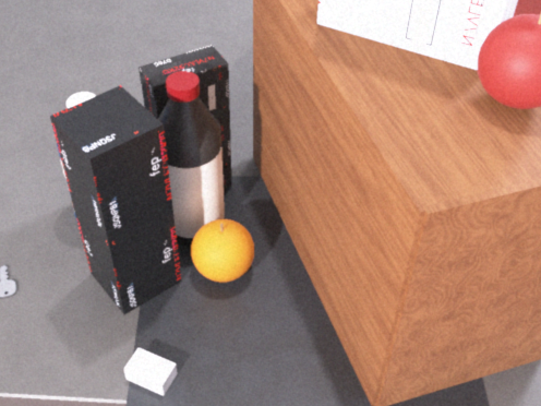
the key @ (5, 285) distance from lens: 28.4 in
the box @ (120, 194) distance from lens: 23.6 in
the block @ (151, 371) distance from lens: 25.2 in
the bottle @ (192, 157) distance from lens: 26.6 in
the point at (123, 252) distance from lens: 25.4 in
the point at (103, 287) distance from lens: 28.4 in
